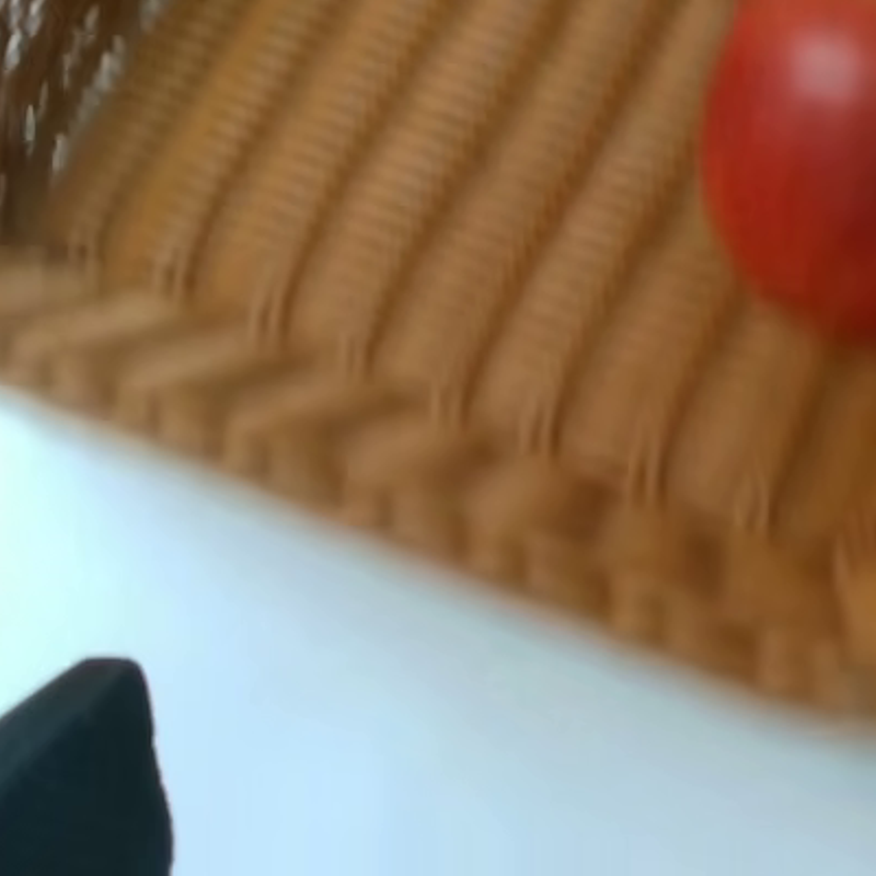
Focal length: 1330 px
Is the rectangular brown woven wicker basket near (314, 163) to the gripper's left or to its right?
Left, as far as I can tell.
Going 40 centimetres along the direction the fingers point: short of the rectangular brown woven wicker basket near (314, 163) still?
No
